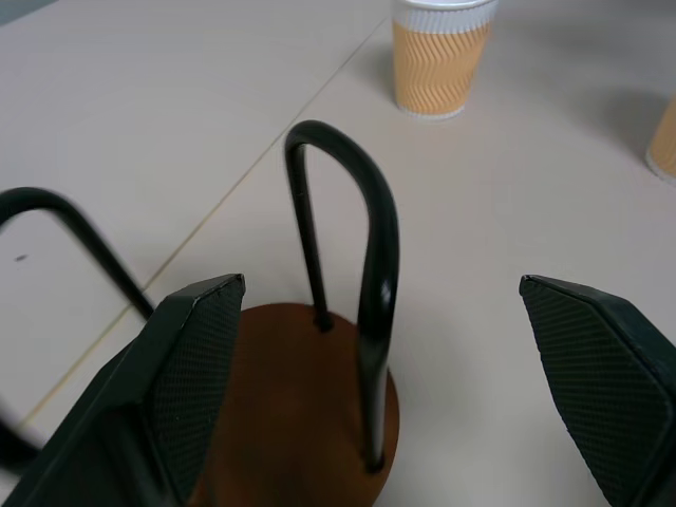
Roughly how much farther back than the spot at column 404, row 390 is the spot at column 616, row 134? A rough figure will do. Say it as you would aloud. eleven centimetres
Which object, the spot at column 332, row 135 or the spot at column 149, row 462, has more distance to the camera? the spot at column 332, row 135
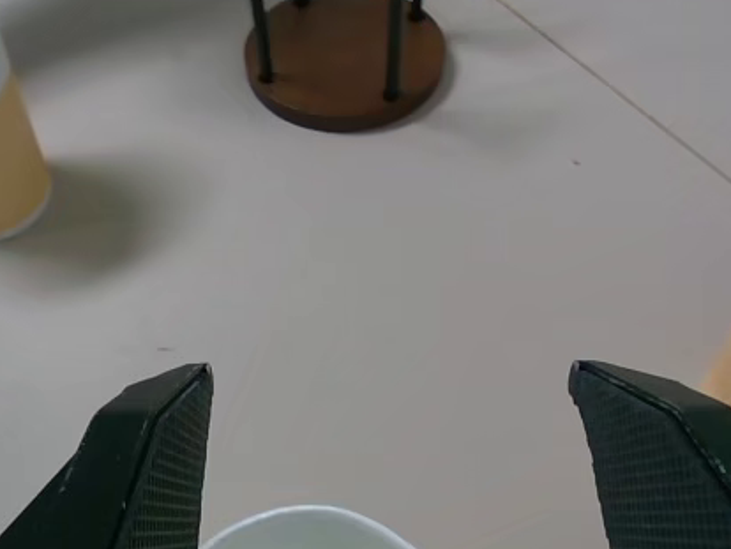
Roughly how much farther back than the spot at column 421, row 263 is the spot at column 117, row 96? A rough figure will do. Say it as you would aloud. five centimetres
